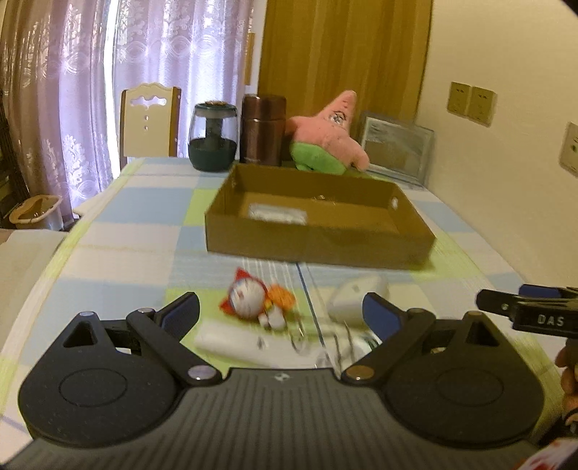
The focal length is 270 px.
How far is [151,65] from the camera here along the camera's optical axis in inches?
45.85

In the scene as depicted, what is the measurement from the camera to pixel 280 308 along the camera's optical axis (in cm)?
27.6

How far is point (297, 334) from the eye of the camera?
277mm

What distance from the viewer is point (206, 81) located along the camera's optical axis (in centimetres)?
130.4

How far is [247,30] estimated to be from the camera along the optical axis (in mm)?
1163

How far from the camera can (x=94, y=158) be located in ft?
4.43

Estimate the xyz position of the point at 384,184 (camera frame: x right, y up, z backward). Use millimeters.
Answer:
(215, 95, -528)

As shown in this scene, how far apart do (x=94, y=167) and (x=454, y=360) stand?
1870 millimetres

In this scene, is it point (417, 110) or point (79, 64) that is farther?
point (79, 64)

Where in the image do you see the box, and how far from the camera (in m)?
(318, 250), 0.365 m

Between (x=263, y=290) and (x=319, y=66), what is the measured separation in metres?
0.61

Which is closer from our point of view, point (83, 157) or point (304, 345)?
point (304, 345)

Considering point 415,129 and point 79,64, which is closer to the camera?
point 415,129

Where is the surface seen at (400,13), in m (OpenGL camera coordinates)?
(0.347, 0.632, -0.539)

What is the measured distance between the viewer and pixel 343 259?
37.2cm

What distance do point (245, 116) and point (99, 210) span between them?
0.39 metres

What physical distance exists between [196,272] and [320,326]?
17.3cm

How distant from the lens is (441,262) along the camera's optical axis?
410mm
